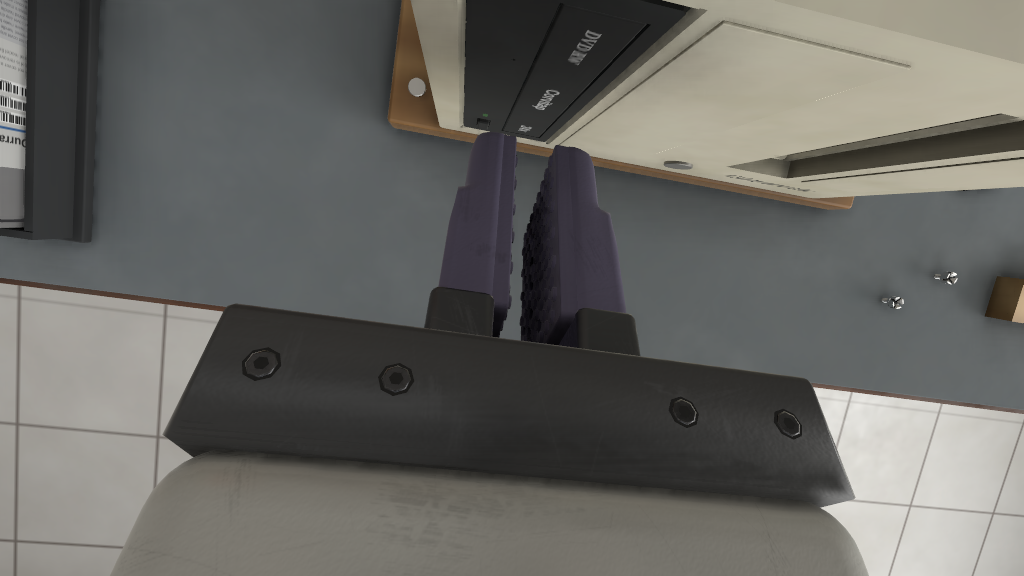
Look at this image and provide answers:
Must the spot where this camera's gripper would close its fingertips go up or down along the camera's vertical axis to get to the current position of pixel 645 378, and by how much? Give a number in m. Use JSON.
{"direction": "down", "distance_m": 0.041}

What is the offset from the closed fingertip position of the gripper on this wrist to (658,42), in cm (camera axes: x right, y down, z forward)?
(3.0, -2.8, -2.9)

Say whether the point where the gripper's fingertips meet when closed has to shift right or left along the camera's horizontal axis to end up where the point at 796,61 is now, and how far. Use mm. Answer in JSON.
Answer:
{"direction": "right", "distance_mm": 57}

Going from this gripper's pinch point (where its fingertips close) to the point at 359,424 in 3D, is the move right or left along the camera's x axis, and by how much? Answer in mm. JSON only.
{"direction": "left", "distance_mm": 22}

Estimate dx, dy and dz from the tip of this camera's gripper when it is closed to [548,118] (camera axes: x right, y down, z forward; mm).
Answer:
(12, -41, 50)

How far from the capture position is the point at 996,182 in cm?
16.0

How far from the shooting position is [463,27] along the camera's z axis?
0.109 metres

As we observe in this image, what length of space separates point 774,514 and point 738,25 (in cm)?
8.4

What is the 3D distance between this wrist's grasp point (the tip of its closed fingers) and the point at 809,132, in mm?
95

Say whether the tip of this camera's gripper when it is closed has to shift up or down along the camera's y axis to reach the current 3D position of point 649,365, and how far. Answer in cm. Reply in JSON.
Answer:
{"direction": "down", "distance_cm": 3.9}

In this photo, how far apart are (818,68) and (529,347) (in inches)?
3.45

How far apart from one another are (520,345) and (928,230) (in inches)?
13.89

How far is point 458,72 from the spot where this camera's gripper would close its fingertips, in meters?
0.046

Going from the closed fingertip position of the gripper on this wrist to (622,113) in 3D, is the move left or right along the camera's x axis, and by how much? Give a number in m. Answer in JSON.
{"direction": "right", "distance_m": 0.035}

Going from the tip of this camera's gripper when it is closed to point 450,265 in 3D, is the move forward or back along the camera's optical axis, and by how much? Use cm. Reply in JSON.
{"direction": "back", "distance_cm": 4.4}

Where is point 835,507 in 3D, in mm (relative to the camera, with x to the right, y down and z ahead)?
(958, 650, 1329)

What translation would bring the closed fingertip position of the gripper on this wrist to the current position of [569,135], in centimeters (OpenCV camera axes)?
(2.3, -4.2, 7.3)

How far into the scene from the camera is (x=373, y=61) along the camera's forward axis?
24.0 centimetres

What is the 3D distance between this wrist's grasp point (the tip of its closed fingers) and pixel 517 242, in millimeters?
135

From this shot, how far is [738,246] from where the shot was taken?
0.279 m
